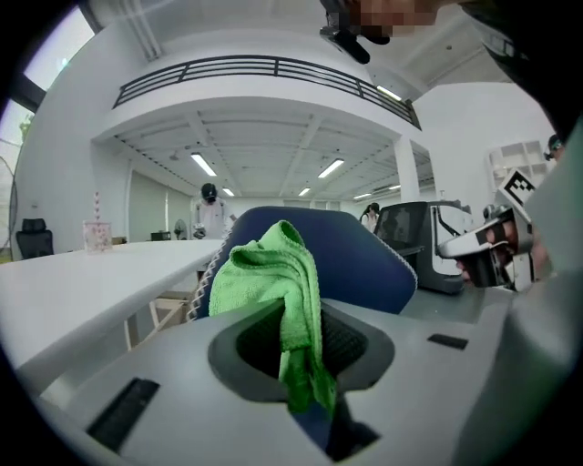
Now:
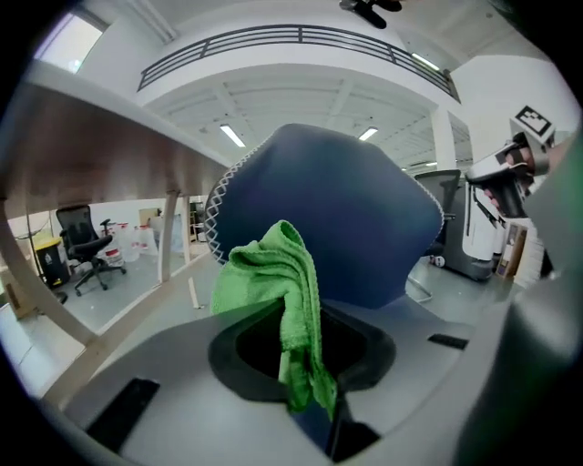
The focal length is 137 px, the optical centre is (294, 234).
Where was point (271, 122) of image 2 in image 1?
[242, 153]
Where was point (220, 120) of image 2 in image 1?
[192, 148]
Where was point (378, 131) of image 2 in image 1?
[344, 162]
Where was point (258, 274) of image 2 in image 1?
moved
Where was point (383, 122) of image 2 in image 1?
[348, 153]
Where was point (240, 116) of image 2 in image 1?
[211, 145]
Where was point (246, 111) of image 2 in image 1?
[218, 141]
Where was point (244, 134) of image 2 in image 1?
[215, 163]
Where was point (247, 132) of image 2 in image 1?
[218, 161]
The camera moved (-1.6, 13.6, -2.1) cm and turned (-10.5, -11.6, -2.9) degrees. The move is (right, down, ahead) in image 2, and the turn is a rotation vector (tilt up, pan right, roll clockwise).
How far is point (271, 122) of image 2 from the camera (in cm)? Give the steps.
Same point in image 1: (242, 153)
Lens distortion: too large to triangulate
Depth by eye ≈ 274.8 cm
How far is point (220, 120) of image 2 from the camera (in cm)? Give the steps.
Same point in image 1: (192, 148)
Lens distortion: too large to triangulate
Depth by eye ≈ 240.1 cm
